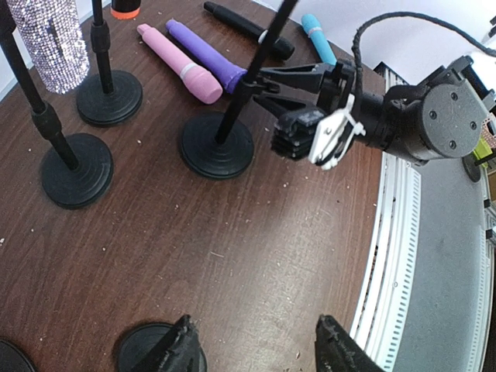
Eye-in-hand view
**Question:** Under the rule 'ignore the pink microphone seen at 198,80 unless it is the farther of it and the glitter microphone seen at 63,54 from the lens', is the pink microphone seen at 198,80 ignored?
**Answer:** no

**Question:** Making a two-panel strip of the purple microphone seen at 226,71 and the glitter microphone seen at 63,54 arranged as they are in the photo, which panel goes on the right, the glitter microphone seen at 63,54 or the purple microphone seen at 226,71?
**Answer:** the purple microphone

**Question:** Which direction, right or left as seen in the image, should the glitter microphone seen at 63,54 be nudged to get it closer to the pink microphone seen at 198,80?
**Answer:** right

